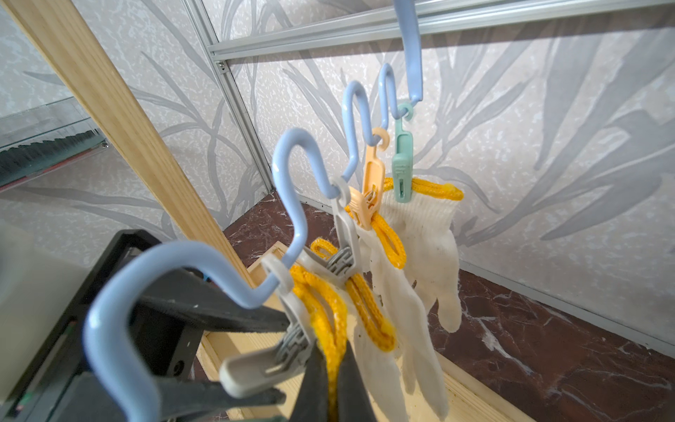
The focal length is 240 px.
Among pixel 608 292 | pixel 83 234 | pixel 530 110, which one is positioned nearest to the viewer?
pixel 530 110

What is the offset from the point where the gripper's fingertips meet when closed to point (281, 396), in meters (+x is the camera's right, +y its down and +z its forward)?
(-0.022, 0.025, 0.009)

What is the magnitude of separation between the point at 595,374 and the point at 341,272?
1.408ft

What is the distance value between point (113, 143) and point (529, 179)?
0.542m

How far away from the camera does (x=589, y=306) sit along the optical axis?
0.378 metres

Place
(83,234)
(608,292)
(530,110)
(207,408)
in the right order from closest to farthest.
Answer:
(207,408)
(530,110)
(608,292)
(83,234)

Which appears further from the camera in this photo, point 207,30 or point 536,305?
point 207,30

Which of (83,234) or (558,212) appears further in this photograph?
(83,234)

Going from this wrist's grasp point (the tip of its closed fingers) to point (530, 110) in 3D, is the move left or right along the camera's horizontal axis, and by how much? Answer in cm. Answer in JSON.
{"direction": "right", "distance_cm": 24.7}

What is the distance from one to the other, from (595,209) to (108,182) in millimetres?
880

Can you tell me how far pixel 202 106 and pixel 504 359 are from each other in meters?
0.807

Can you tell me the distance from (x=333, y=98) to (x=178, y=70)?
1.321 ft

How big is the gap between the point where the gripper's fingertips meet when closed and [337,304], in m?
0.016

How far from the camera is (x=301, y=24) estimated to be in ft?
1.389

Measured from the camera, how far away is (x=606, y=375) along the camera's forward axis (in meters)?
0.310

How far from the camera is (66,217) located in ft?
1.652

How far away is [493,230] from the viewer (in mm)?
414

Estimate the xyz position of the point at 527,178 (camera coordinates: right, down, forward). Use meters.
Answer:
(0.281, -0.045, 0.337)

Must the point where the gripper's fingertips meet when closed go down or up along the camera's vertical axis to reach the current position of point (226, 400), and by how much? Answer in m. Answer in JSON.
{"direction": "down", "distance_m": 0.022}

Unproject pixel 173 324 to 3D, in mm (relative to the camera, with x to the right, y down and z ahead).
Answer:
(-93, 62, 142)

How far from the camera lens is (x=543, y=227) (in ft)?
1.176

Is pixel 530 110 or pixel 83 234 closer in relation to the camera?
pixel 530 110

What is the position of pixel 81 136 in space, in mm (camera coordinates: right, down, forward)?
(-489, -139, 465)

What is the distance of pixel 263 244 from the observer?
628 millimetres

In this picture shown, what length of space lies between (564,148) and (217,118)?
28.92 inches

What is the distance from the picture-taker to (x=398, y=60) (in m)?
0.356

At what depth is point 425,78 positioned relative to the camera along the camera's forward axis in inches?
13.63
